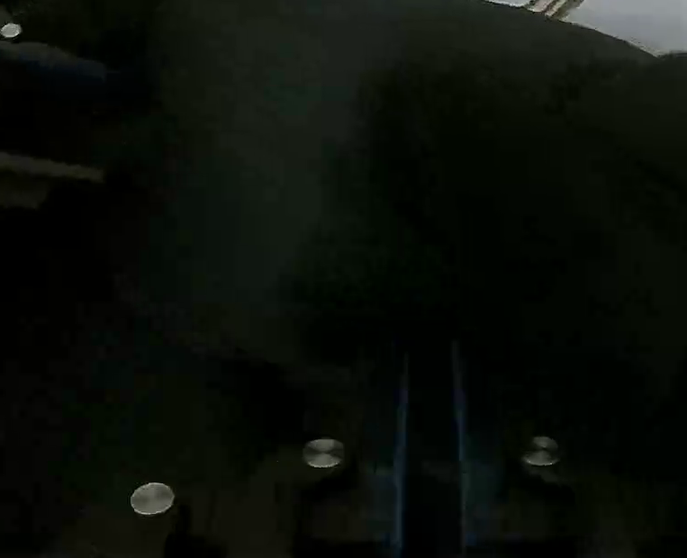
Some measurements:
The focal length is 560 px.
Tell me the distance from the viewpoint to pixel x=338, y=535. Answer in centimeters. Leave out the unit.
7.2
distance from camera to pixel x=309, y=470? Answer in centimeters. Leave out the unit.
8.2
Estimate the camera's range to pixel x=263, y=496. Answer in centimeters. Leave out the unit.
7.8
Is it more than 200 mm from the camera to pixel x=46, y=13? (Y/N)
N
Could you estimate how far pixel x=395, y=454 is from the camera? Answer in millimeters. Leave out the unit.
86
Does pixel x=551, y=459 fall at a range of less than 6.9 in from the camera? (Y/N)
Y
